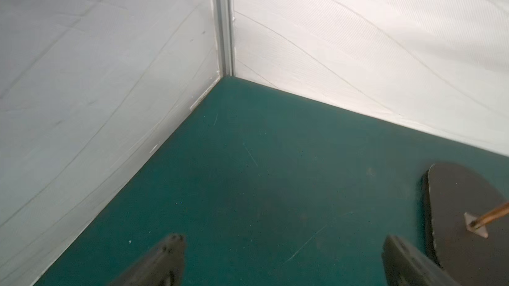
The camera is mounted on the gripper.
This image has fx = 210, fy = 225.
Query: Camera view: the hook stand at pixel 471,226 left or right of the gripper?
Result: right
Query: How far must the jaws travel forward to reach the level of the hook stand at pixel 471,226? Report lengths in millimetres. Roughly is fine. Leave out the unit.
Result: 132
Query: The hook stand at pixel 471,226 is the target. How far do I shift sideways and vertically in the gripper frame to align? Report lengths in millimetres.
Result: right by 253, then down by 145
